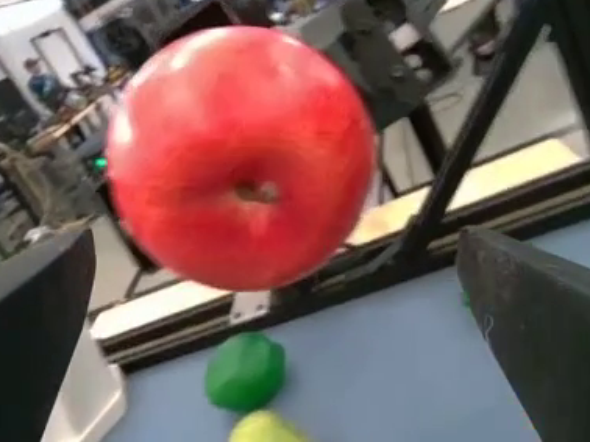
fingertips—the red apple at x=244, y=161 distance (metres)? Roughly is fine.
0.03 metres

